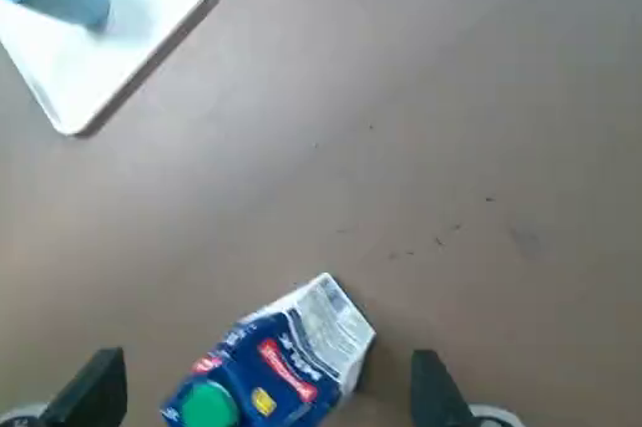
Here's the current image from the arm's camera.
> How far must you still advance to be level with the milk carton seen at <267, 389>?
4.5 in.
> In the end effector frame, what up/down move lines me up with the milk carton seen at <267, 389>?
Down: 3.1 in.
> side-to-side offset of the milk carton seen at <267, 389> from fingertips
Left: 0.4 in.
